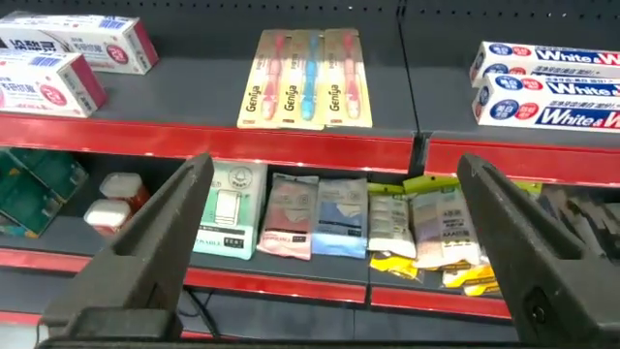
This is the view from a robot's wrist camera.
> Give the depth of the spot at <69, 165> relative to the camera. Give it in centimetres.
~78.5 centimetres
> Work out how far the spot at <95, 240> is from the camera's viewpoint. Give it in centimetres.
~72.7 centimetres
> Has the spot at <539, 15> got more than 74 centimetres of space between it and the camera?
no
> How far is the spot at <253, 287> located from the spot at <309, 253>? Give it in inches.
~5.6 inches
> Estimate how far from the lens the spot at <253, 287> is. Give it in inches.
~26.7 inches
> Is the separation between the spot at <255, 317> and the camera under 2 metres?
yes
